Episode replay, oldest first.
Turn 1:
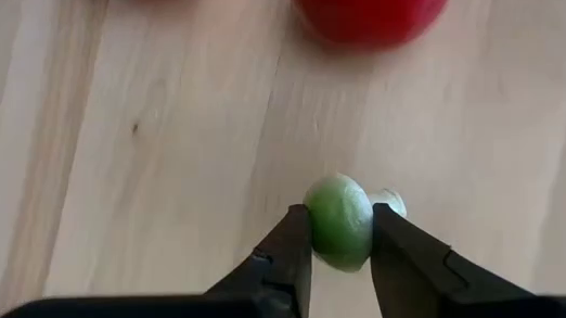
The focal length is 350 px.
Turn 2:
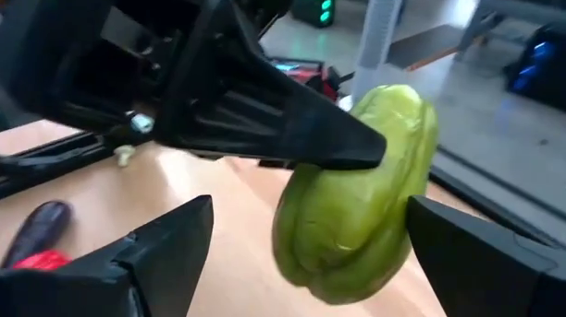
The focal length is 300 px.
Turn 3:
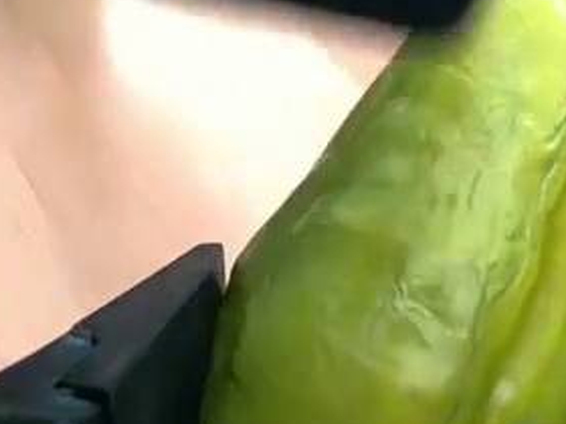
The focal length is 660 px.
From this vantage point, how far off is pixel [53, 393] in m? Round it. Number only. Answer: 0.06
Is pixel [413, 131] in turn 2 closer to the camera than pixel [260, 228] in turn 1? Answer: yes
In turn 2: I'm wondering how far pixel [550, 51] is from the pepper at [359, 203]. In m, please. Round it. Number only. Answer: 2.66
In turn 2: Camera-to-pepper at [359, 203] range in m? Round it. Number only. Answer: 0.10
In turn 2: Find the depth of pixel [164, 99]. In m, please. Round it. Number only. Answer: 0.11
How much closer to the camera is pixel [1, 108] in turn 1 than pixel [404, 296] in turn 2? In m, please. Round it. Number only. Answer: 0.16
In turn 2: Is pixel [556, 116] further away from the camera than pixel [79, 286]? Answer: yes
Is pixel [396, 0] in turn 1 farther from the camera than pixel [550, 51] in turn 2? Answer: no
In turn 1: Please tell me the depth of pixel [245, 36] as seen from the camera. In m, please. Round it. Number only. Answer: 0.19
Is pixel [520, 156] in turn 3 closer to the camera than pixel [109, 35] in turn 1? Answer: yes
